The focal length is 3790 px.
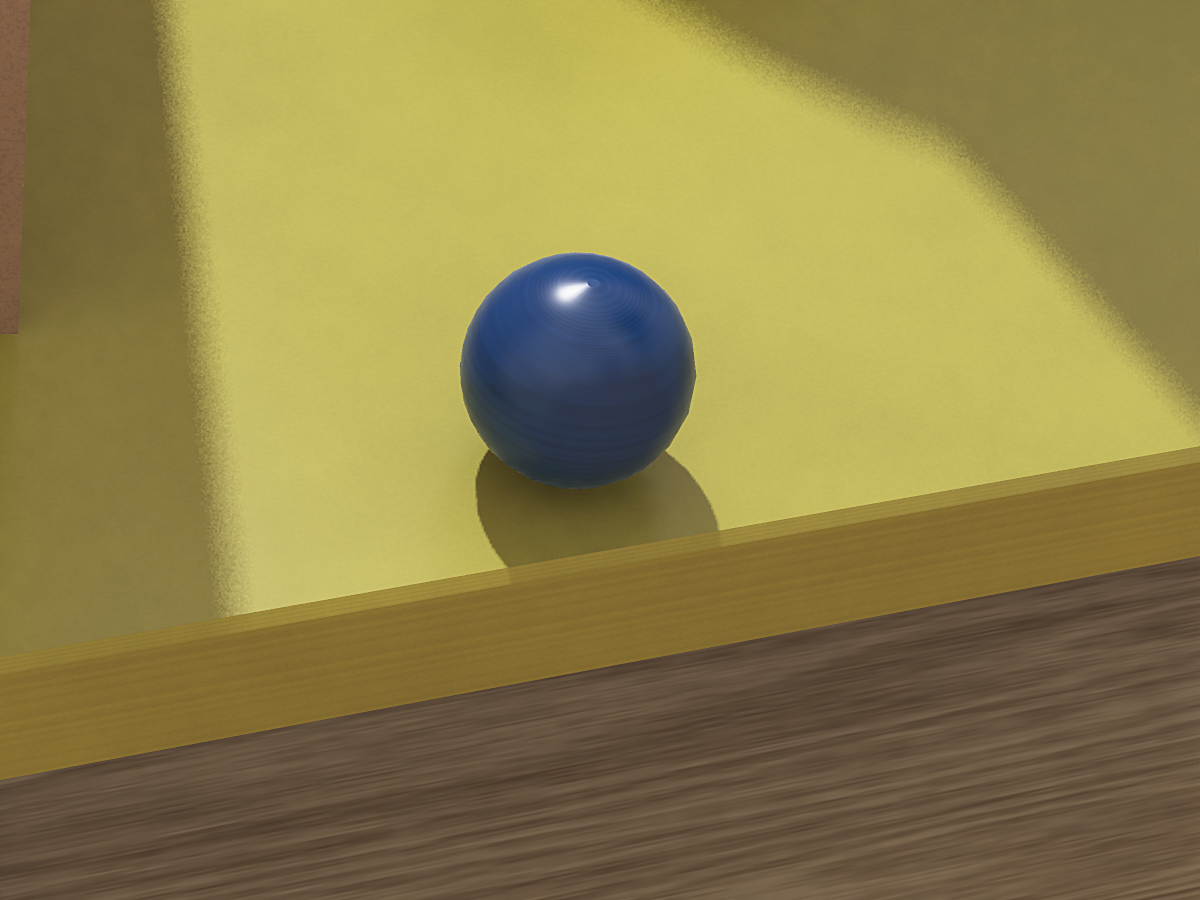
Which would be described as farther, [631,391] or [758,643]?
[758,643]

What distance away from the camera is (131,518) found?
2.064ft

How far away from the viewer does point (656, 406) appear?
62.6cm

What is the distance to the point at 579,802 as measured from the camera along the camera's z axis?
5.992 feet

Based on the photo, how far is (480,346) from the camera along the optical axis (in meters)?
0.63

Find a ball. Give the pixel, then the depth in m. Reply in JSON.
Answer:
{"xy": [577, 370], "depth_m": 0.620}

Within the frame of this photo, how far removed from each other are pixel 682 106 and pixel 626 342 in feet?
0.38

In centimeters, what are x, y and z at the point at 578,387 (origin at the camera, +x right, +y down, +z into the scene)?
(-0.4, -1.0, 62.0)

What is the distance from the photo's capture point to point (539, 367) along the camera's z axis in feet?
2.04

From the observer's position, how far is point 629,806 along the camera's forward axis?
1829 millimetres

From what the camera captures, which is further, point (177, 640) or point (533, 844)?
point (533, 844)

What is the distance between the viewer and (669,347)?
24.70 inches

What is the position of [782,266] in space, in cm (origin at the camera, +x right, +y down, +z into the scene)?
(3.4, -3.4, 69.7)

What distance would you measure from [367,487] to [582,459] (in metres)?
0.04

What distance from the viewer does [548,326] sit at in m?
0.62

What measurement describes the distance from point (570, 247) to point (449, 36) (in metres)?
0.06

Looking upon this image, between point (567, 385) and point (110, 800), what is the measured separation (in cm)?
120.3

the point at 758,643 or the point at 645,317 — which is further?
the point at 758,643
